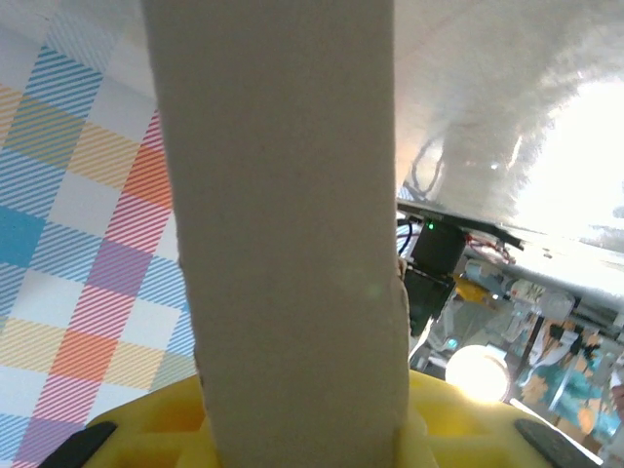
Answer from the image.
the spot at 39,277 or the spot at 445,223 in front:
the spot at 445,223
Distance (the spot at 167,212, the spot at 114,314):
21 cm
the spot at 105,390 distance from lens:
71 cm
the spot at 135,257 distance from viewpoint:
68 cm
Euclidean distance the spot at 105,390 to the spot at 167,363:
12 cm
camera depth of the spot at 167,212:
69 cm
depth reading for the spot at 114,314:
69 cm
depth at the spot at 167,363:
75 cm
